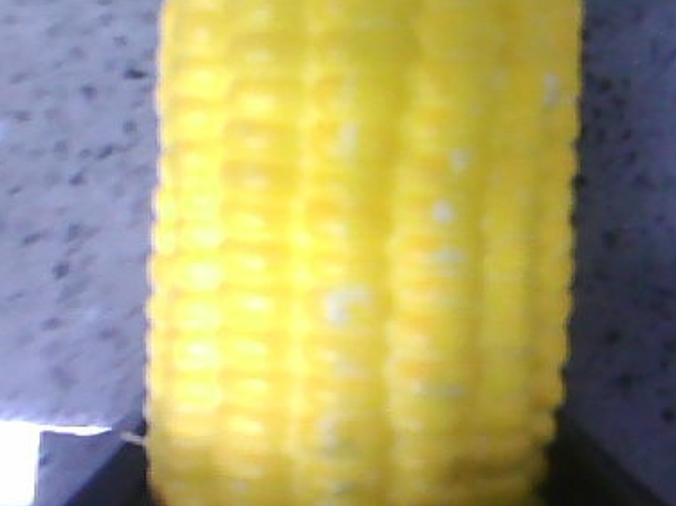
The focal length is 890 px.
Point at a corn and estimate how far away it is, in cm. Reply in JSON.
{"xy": [368, 58], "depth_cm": 8.3}
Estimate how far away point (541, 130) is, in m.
0.090
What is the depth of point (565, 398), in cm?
13.7
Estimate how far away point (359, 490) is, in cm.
8.3
